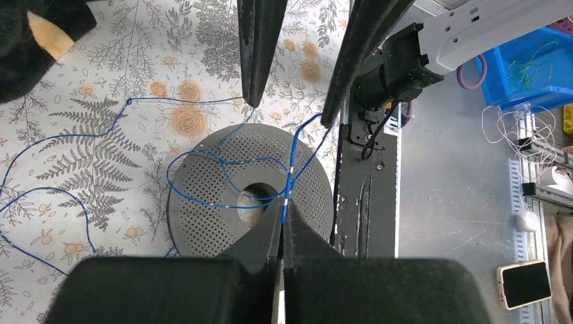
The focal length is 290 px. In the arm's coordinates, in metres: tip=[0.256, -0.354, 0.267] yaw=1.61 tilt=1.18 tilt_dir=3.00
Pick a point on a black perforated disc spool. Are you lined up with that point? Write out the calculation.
Black perforated disc spool: pixel (207, 227)
Spot straight below the gripper: (215, 224)
Error right in the image ≈ -0.008 m
Error up in the image ≈ -0.004 m
Image right, in the arm's axes = (cos(yaw), sin(yaw)) = (cos(1.61), sin(1.61)) = (-0.039, 0.999)
Image up, in the arm's axes = (-sin(yaw), cos(yaw)) = (-0.999, -0.039)
Move = error right · image right + error up · image up = -0.008 · (-0.039, 0.999) + (-0.004) · (-0.999, -0.039) = (0.004, -0.008) m
Goal = tip + move = (0.256, -0.354) + (0.004, -0.008) = (0.260, -0.362) m
Distance to move = √(0.004² + (-0.008)²) = 0.009 m
Lined up (within 0.02 m)? 0.009 < 0.02, so yes
